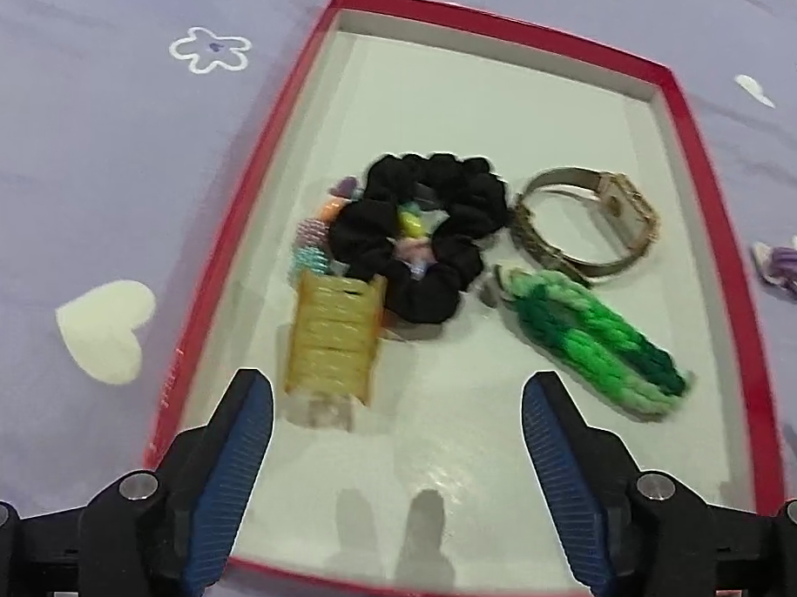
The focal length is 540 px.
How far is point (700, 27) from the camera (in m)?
0.35
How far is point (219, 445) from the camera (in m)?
0.09
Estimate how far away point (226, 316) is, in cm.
17.9
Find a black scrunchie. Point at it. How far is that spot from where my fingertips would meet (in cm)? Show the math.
Where the fingertips would meet: at (396, 387), depth ≈ 13.1 cm
Black scrunchie: at (467, 190), depth ≈ 21.3 cm
Forward = object depth - fingertip depth = 21.3 - 13.1 = 8.2 cm
Right of the fingertips ≈ 2.8 cm
Down from the fingertips ≈ -5.7 cm
Distance = √(forward² + right² + down²) = √(8.2² + 2.8² + (-5.7)²) = 10.4 cm
